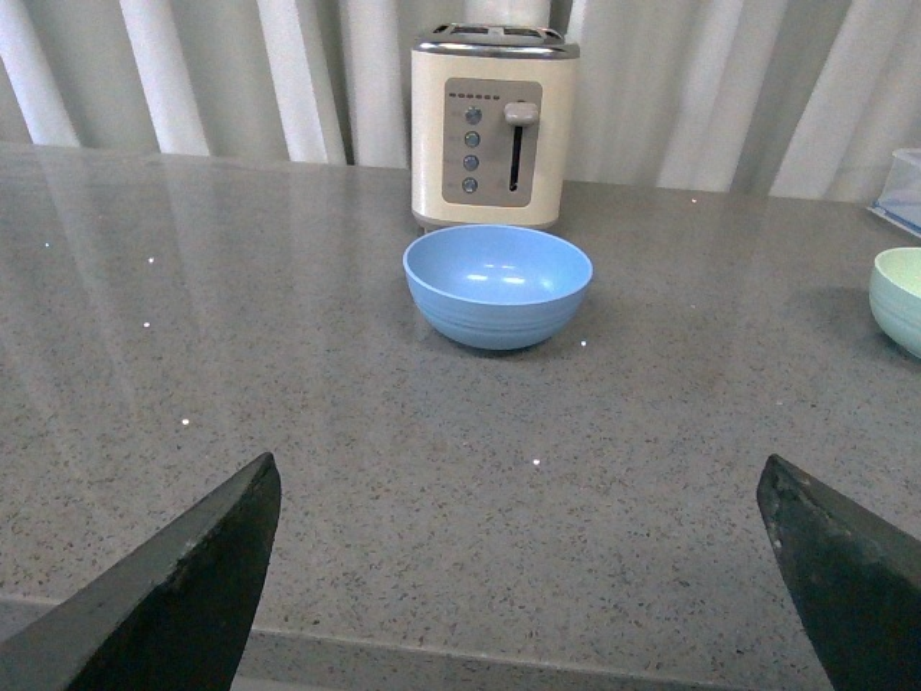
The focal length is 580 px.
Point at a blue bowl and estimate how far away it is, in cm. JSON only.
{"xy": [497, 287], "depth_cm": 48.2}
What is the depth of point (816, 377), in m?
0.40
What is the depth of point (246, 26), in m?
0.73
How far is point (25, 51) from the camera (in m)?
0.75
